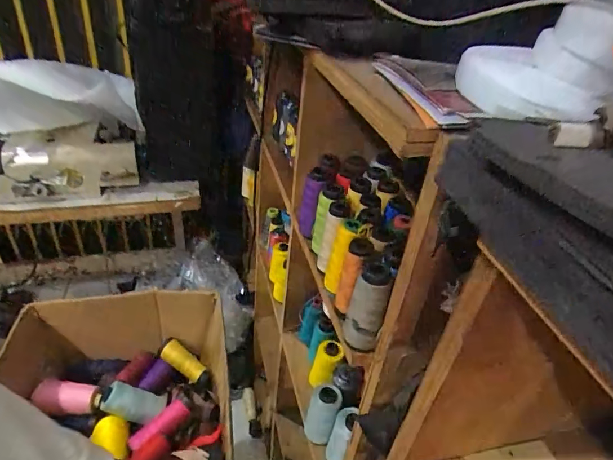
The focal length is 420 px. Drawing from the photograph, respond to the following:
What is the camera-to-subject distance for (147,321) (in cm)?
87.4

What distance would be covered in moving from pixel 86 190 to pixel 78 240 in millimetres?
758

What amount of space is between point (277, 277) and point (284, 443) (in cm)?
40.6

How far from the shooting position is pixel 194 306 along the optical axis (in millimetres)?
843

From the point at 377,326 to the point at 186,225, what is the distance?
1.309 meters

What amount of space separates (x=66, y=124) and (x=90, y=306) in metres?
0.580

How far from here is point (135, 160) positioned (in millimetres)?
1219

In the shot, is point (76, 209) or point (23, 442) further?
point (76, 209)

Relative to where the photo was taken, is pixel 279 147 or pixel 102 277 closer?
pixel 279 147

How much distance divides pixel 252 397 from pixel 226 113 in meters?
0.999

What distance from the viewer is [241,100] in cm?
126.4

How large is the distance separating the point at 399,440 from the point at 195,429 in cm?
46.4

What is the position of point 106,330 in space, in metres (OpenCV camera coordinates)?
(-0.423, 0.211, 0.884)

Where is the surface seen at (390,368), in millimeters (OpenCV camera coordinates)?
(100, 166, 499)

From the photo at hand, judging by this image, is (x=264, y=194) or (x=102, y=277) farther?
(x=102, y=277)

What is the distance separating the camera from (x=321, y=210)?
603mm

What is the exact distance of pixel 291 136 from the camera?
0.876m

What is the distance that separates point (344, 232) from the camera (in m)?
0.527

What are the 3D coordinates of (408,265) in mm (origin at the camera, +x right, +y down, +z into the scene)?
(102, 35, 417)

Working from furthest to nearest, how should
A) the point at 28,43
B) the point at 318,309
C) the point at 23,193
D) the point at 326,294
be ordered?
the point at 28,43 → the point at 23,193 → the point at 318,309 → the point at 326,294

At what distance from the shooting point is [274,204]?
1.199m

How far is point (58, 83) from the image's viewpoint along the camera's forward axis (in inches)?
40.00

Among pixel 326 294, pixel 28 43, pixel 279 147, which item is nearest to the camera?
pixel 326 294
